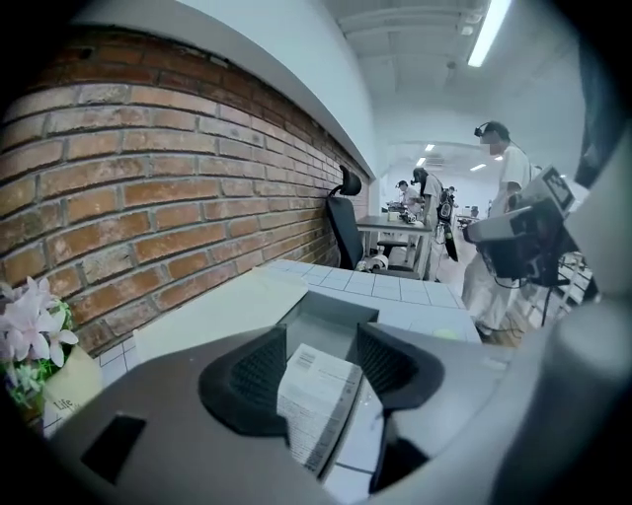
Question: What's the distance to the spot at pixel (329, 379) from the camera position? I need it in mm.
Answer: 139

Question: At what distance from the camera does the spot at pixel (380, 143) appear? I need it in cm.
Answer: 214.0

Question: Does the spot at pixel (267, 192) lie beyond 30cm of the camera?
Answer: Yes

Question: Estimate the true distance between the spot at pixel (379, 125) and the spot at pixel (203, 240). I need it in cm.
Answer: 307.8

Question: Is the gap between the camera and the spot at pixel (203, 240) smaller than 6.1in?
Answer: No

